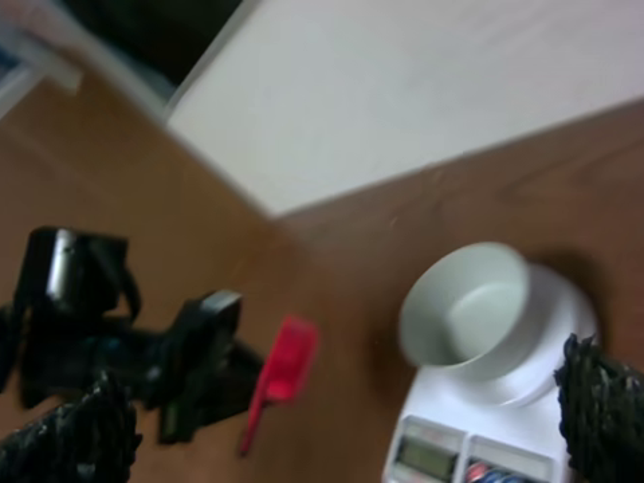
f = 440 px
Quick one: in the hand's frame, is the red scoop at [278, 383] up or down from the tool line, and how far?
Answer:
In the gripper's frame, the vertical correction needed to align with the red scoop at [278, 383] is 162 millimeters down.
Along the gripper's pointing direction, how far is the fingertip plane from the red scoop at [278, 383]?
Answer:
Roughly 179 millimeters.
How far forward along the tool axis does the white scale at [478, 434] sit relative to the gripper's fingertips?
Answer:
I'd say 176 millimeters.
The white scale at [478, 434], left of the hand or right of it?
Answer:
For the white scale at [478, 434], it's right.
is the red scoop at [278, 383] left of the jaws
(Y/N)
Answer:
Y
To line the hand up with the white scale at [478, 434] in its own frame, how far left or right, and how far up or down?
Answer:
The gripper should go 116 millimeters to the right and 211 millimeters down.
